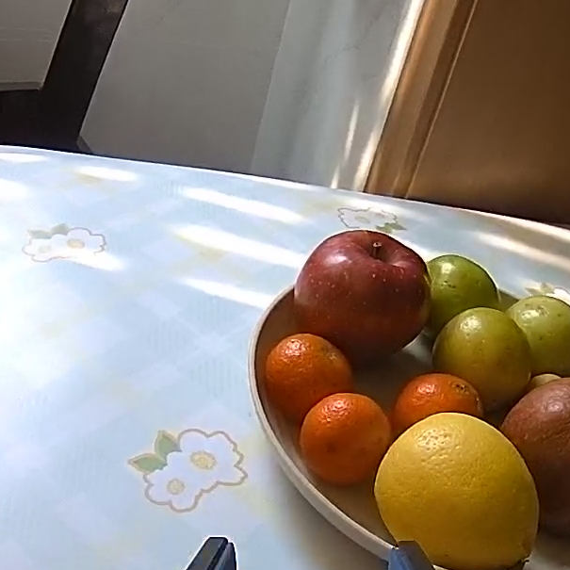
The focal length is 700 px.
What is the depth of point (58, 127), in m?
0.750
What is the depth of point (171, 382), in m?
0.308
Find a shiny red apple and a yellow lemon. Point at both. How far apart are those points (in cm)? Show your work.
Shiny red apple: pixel (362, 289), depth ≈ 29.5 cm
Yellow lemon: pixel (456, 493), depth ≈ 23.4 cm
Gap in the image plane ≈ 8.2 cm
Depth gap = 29.5 - 23.4 = 6.1 cm
Straight-line distance = √(gap in the image plane² + depth gap²) = √(8.2² + 6.1²) = 10.2 cm
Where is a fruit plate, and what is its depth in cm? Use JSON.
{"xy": [561, 561], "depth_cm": 27.4}
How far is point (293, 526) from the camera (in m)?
0.268
